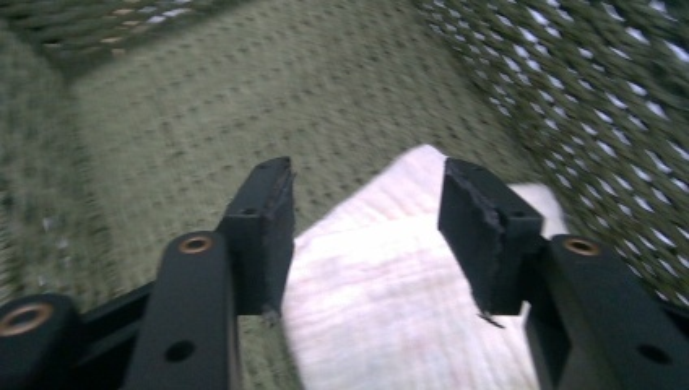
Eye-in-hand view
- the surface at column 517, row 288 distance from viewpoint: 8.1 centimetres
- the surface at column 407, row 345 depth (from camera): 16.5 centimetres
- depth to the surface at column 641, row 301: 5.8 centimetres
